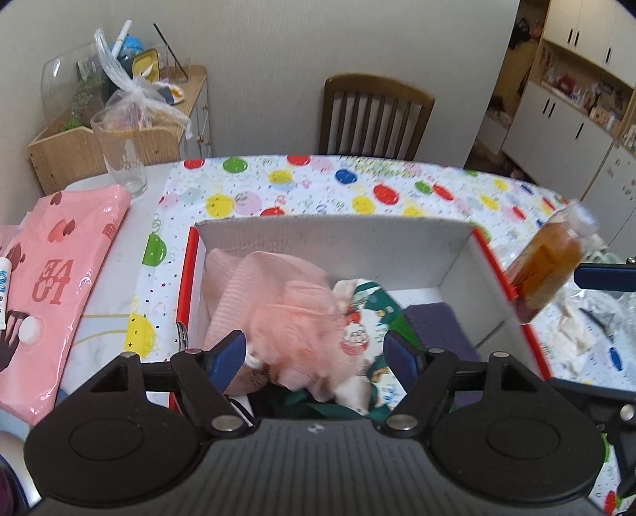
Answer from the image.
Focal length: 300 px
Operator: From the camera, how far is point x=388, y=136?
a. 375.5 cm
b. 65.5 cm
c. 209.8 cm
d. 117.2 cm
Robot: d
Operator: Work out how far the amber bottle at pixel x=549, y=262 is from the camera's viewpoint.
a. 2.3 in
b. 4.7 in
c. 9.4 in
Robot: c
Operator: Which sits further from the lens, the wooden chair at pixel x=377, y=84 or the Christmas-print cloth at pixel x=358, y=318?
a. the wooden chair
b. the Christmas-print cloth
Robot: a
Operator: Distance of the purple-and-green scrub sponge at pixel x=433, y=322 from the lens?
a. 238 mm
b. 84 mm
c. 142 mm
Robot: a
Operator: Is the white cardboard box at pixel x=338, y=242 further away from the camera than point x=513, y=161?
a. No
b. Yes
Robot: a
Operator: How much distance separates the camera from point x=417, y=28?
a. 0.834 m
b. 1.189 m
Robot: a
